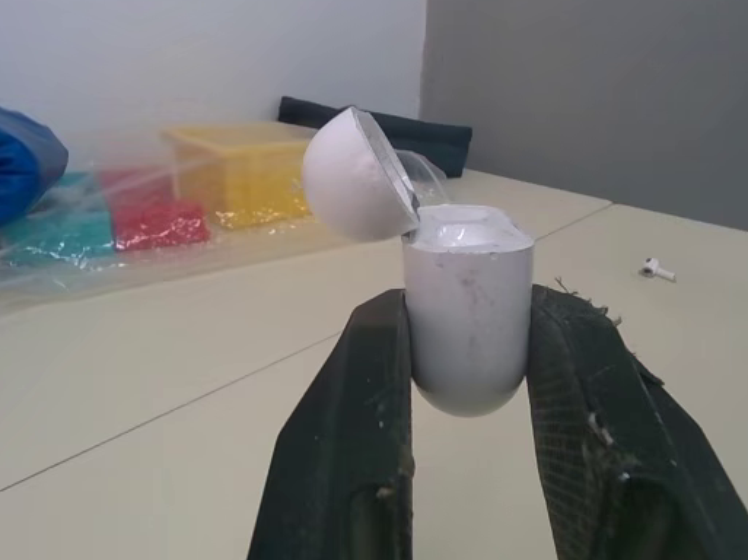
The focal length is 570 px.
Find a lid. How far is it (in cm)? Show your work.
Location: (359, 191)
Edges: (323, 127), (386, 237)
Size in pixels = √((386 - 323)² + (237 - 127)²) = 127 px
True size ≈ 1.9 cm
Depth = focal length × true size / size in pixels = 570 × 1.9 / 127 = 8.5 cm
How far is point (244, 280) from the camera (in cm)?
42.1
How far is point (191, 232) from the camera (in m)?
0.478
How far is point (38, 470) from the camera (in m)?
0.230
